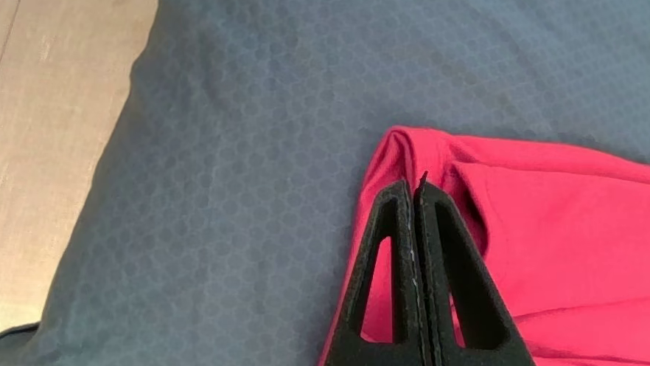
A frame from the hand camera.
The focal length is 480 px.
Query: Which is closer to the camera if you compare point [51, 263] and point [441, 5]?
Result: point [441, 5]
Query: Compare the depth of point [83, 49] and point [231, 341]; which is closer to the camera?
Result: point [231, 341]
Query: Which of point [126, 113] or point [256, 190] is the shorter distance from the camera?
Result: point [256, 190]
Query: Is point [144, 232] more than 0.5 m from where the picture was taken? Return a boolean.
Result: false
